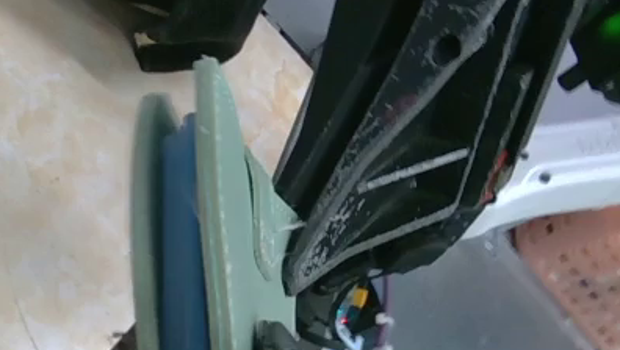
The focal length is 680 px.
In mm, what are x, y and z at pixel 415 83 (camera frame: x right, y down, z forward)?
(29, -25, 200)

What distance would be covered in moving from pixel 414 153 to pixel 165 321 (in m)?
0.128

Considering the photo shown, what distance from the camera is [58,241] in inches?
14.75

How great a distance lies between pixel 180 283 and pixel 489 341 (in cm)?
65.8

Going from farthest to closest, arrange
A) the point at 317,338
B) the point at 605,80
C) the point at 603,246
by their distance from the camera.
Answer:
the point at 603,246, the point at 317,338, the point at 605,80

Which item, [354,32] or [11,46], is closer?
[354,32]

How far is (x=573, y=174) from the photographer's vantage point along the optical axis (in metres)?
0.458

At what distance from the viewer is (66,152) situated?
41.0cm

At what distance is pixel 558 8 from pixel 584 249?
2.250ft

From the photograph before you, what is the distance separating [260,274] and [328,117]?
7.0cm

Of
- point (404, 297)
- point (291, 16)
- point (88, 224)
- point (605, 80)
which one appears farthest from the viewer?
point (291, 16)

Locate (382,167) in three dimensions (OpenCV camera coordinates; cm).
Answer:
(2.1, -0.2, 21.3)

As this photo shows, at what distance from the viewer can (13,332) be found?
1.071 feet

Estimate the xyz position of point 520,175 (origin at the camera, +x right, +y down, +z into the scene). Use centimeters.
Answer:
(12.9, 0.2, 45.0)

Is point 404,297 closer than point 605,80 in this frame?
No

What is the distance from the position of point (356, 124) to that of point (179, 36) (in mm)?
292

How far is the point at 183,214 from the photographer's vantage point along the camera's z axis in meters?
0.121

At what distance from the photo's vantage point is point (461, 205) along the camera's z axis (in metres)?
0.245

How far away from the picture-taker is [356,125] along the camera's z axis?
207 mm

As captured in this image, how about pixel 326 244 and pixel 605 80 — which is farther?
pixel 605 80

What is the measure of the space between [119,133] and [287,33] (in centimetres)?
36.1

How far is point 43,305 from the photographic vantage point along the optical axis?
348mm

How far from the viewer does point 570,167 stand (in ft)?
1.506
